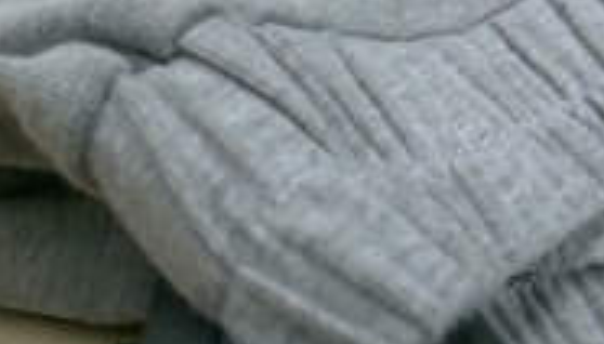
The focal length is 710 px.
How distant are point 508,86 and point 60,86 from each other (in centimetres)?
6.5

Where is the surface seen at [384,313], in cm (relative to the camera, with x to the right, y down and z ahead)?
(0.9, 1.6, 7.9)

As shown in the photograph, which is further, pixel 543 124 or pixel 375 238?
pixel 543 124

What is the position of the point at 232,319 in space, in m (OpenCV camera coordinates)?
(-0.008, 0.017, 0.081)

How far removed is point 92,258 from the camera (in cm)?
9.5

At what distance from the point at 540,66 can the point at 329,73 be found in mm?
39

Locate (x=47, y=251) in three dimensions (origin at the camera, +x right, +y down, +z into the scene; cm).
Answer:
(-3.5, 1.1, 9.4)

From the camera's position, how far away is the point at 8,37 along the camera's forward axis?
0.09m

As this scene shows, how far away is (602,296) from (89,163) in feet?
0.25

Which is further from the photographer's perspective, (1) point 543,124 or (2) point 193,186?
(1) point 543,124

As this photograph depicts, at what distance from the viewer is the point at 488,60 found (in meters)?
0.12

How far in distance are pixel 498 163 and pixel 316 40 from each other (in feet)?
0.10

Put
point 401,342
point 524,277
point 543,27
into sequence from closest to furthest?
point 401,342, point 524,277, point 543,27

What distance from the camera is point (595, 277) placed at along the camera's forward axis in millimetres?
107

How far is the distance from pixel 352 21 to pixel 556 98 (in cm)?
3.3

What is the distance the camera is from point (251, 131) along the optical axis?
0.09 meters

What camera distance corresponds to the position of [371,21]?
112 millimetres

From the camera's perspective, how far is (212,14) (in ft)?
0.32

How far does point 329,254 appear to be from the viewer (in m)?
0.08

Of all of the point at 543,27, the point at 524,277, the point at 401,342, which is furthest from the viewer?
the point at 543,27

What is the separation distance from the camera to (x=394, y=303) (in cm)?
7.8

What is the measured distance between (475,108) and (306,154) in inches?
1.14

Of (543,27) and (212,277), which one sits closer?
(212,277)
